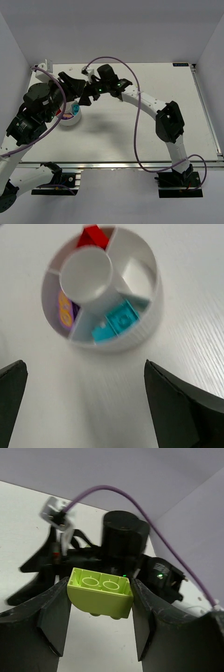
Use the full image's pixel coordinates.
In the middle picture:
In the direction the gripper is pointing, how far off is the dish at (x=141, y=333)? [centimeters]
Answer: 9.1
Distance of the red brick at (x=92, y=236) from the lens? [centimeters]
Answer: 25.5
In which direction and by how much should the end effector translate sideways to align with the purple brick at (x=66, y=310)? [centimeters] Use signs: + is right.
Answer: -2.9
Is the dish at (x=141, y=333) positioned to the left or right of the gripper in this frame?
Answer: right
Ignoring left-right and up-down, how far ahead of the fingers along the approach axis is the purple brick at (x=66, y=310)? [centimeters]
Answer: 11.8
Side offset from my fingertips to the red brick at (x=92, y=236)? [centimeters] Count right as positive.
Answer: 0.3
